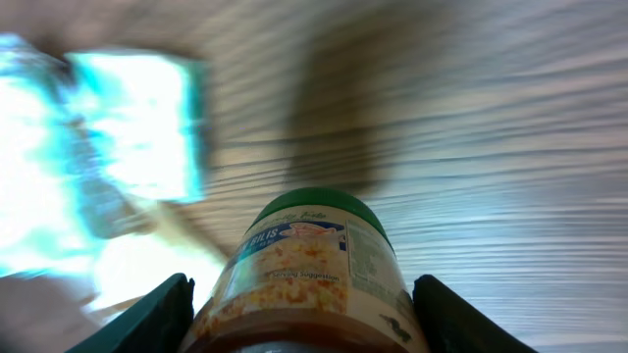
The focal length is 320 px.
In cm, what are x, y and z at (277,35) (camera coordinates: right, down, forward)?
(-1.6, -6.5, 14.7)

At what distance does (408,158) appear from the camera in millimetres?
160

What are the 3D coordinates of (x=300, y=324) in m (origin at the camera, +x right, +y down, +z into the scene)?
(-0.002, 0.029, 0.063)

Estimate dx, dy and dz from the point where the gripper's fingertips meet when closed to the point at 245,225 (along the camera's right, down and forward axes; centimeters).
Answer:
(-4.3, -0.2, 11.6)

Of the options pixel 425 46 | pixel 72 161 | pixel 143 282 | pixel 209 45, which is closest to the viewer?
pixel 425 46

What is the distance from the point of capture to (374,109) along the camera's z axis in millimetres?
152

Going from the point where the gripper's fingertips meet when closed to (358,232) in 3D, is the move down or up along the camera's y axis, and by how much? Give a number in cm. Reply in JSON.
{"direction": "up", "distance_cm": 1.7}

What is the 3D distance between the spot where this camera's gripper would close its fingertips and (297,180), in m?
0.094

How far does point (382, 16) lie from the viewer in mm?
132

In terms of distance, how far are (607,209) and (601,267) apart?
0.037 meters

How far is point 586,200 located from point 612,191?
1.0cm

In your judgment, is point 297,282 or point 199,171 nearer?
point 297,282

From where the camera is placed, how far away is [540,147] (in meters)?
0.142

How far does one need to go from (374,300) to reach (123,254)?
189mm

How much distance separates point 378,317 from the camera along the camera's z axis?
2.65 inches

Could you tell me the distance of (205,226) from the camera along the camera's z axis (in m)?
0.221

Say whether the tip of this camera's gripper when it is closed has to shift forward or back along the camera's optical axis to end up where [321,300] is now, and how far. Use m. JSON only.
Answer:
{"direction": "back", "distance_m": 0.028}

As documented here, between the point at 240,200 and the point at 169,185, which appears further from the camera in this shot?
the point at 240,200

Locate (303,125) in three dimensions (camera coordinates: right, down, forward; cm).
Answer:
(-0.4, -2.6, 16.5)

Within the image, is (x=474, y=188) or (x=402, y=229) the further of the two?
(x=402, y=229)

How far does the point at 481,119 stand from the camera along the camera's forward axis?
0.142 metres

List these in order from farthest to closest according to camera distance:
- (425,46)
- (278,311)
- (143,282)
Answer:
(143,282) > (425,46) > (278,311)

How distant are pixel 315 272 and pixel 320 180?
0.350 feet

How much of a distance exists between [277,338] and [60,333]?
457 mm

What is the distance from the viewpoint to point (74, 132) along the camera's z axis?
0.583ft

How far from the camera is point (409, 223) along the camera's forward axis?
179 millimetres

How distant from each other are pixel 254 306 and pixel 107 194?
0.167 metres
